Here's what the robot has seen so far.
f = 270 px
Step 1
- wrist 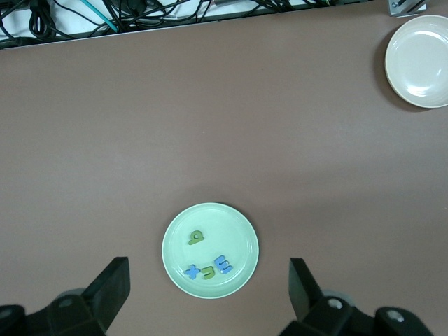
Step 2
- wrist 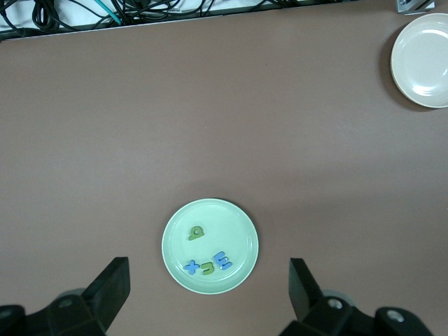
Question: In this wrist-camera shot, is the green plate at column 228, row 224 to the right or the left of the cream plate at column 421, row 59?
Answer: Left

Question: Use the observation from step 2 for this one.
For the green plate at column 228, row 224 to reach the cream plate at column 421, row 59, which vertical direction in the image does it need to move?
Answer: Up

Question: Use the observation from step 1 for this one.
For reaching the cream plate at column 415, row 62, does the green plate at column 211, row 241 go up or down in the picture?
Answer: Up

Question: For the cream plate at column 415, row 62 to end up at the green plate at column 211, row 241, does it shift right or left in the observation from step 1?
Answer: Left

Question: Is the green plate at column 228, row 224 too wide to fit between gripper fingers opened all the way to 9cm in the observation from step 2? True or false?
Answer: True

